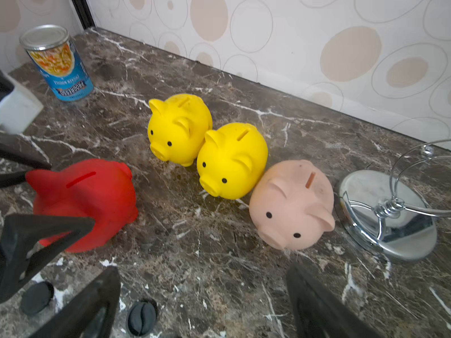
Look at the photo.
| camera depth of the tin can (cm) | 36.8 |
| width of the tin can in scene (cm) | 8.0 |
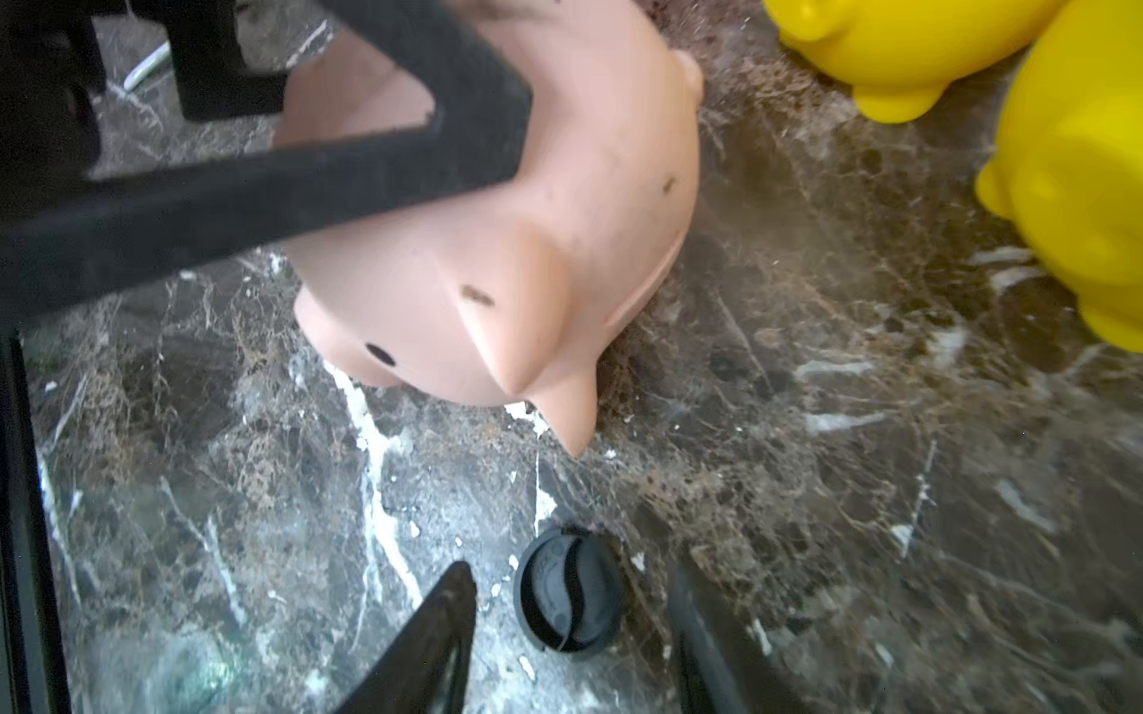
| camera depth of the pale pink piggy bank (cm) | 7.3 |
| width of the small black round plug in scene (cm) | 3.7 |
